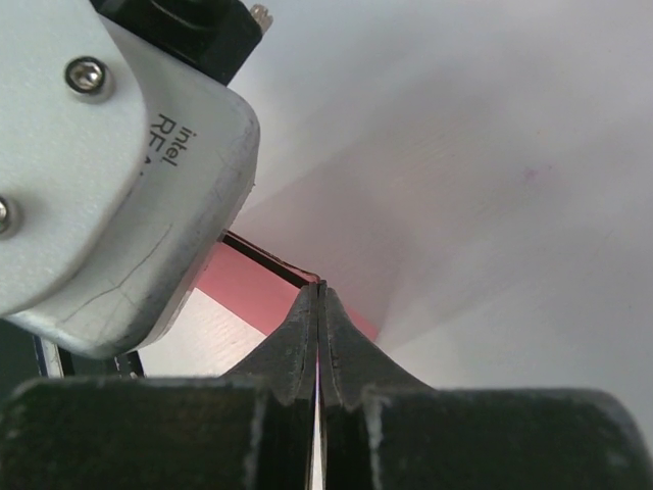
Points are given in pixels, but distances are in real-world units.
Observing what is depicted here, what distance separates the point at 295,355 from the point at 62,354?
10.50 inches

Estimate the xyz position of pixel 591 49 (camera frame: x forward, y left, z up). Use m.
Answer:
(0.267, -0.161, 0.119)

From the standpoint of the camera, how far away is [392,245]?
257 mm

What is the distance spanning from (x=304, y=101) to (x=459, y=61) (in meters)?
0.107

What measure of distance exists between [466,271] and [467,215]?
3.3cm

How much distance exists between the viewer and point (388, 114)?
0.289 metres

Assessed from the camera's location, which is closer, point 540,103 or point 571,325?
point 571,325

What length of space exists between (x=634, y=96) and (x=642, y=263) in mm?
100

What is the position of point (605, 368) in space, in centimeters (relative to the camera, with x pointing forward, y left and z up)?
(20.8, -13.3, -5.8)

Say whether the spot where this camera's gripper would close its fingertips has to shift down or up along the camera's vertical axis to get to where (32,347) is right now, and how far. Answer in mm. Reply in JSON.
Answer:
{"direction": "down", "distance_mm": 52}

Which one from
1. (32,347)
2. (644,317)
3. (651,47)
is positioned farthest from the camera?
(32,347)

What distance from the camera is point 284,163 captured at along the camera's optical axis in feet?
0.973

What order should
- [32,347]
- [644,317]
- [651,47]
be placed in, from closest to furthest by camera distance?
[644,317] → [651,47] → [32,347]

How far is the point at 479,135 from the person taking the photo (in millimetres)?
267

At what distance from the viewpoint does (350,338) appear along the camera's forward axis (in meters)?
0.098

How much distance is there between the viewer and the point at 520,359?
0.718 feet

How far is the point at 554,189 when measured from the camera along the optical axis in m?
0.244

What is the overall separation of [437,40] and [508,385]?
8.86 inches

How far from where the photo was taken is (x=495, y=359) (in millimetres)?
222

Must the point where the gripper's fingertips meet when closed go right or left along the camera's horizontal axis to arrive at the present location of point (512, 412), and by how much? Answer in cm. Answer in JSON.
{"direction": "right", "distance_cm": 1.6}

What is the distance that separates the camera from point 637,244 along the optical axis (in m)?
0.223

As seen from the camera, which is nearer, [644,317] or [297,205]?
[644,317]

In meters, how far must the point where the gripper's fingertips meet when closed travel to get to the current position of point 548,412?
0.119

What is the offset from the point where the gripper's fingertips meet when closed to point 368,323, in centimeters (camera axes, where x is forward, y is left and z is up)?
(9.5, -2.6, -2.6)

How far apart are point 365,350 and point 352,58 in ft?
0.884

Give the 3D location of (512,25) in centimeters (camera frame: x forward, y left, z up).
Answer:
(28.8, -12.2, 14.4)

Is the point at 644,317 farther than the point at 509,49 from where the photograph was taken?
No
